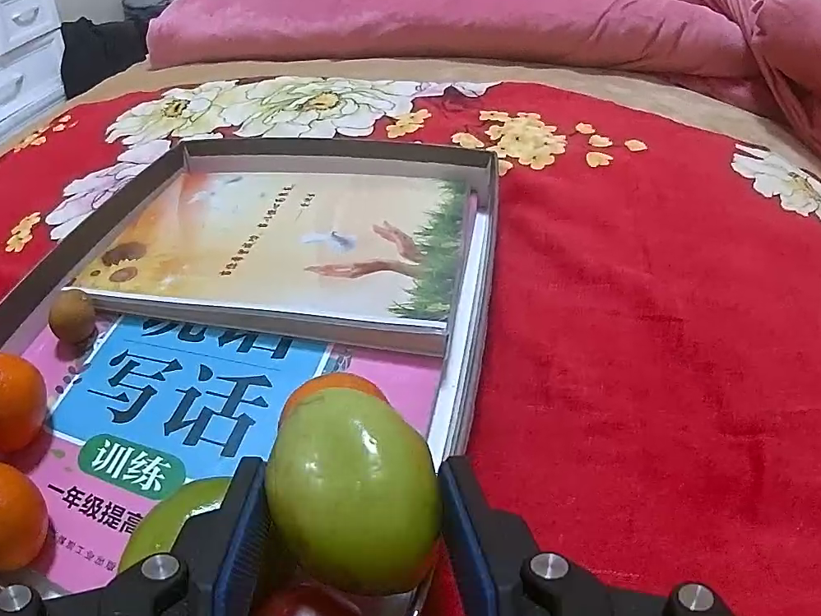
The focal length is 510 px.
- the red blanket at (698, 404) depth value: 17 cm
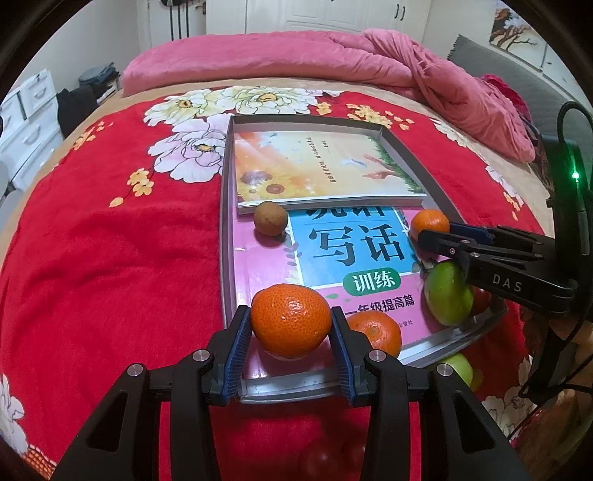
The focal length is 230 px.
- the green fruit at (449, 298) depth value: 13 cm
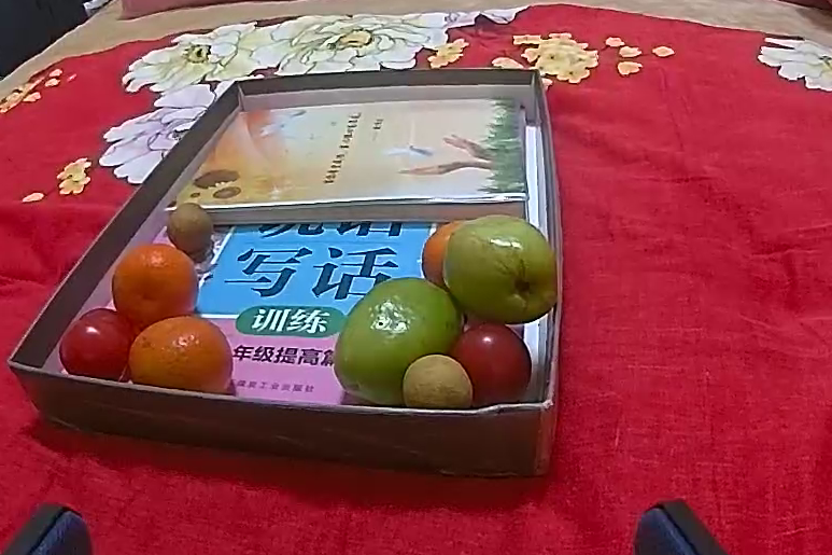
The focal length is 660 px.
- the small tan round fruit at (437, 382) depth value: 22 cm
